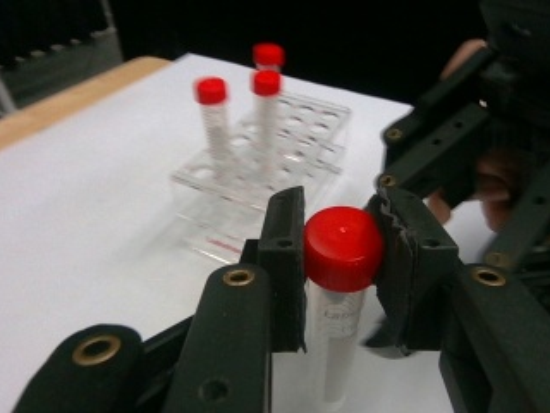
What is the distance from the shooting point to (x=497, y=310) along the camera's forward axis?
5.7 centimetres

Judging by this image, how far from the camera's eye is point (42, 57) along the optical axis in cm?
214.2

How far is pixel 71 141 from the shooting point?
42.3 centimetres

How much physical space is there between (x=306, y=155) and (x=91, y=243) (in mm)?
187

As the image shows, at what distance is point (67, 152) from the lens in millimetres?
408

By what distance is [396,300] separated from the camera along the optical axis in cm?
8.0

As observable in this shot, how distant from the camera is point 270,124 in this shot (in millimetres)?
287

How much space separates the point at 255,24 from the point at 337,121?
2.823ft

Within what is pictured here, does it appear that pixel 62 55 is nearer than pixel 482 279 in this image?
No

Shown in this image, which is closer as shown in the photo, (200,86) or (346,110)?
(200,86)

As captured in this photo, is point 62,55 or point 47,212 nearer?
point 47,212

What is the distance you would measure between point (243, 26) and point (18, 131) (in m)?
0.79

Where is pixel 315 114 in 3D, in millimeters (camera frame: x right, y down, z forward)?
(37, -82, 332)

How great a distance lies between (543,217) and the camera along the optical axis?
106 millimetres

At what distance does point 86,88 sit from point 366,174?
432mm

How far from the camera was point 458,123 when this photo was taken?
14.2cm

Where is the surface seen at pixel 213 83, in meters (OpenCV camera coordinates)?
(-0.039, -0.079, 0.244)
